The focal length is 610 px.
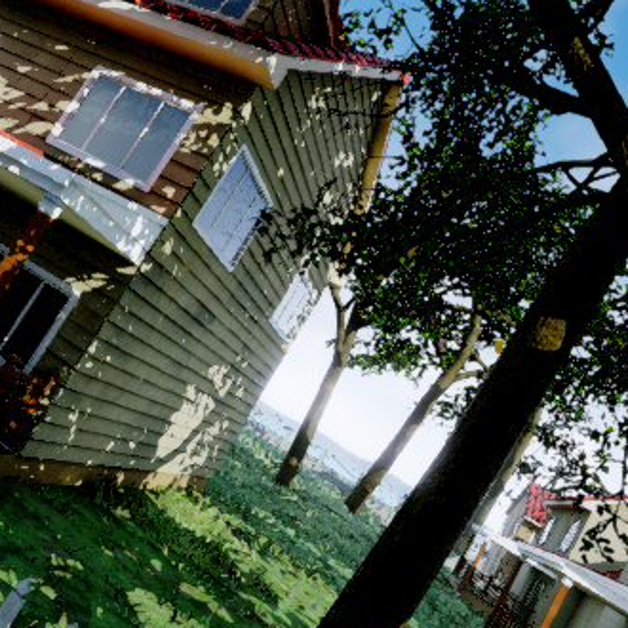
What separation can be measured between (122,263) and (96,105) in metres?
2.64

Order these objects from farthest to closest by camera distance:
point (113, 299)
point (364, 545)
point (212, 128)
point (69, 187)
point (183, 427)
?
point (364, 545)
point (183, 427)
point (212, 128)
point (113, 299)
point (69, 187)

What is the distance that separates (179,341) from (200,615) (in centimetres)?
405

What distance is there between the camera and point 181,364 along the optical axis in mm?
10119

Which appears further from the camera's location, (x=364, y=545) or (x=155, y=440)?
(x=364, y=545)

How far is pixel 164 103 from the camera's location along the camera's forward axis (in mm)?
8264

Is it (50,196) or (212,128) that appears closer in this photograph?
(50,196)

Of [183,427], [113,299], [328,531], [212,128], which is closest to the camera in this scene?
[113,299]

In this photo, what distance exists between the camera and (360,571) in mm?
4269

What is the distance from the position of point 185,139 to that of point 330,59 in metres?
2.60

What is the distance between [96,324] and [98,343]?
0.87ft

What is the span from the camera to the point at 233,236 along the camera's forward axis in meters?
9.69

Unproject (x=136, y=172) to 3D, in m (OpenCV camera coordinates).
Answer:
(-2.47, -1.95, 8.04)

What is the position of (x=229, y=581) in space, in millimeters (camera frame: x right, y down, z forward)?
(-1317, 3990, 9096)

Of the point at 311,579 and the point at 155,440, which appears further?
the point at 311,579

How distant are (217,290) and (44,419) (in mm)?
3701

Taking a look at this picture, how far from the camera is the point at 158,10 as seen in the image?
8706 millimetres

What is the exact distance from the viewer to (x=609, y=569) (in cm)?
2752

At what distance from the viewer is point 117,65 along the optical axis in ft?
28.1

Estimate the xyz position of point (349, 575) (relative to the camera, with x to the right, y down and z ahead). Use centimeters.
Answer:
(78, 674, 1620)

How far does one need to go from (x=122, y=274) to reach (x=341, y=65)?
4.79 metres

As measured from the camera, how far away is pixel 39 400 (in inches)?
284

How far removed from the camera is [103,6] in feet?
27.1
